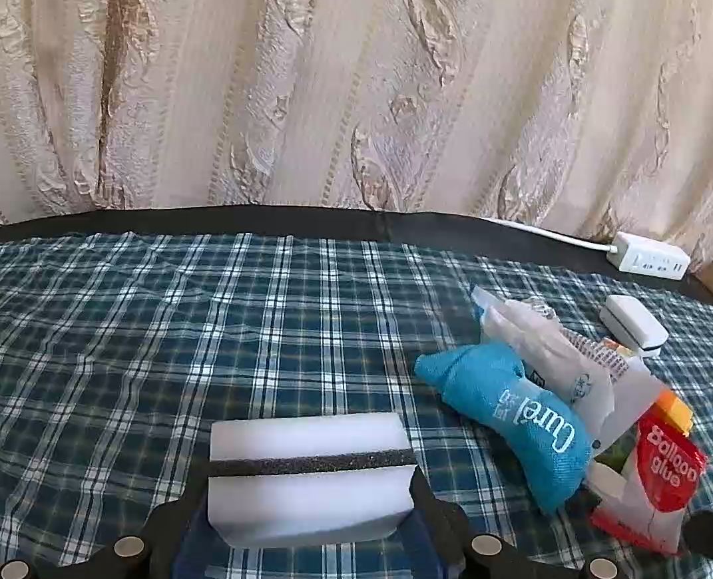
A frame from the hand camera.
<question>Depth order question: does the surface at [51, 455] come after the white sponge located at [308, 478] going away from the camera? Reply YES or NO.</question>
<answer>YES</answer>
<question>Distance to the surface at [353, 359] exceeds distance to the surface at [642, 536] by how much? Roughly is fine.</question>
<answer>10 centimetres</answer>
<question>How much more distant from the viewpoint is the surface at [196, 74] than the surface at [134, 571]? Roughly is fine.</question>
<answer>27 centimetres</answer>
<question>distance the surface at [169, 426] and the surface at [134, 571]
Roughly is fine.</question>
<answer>14 centimetres</answer>
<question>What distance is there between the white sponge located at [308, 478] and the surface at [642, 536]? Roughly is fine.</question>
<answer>20 centimetres</answer>
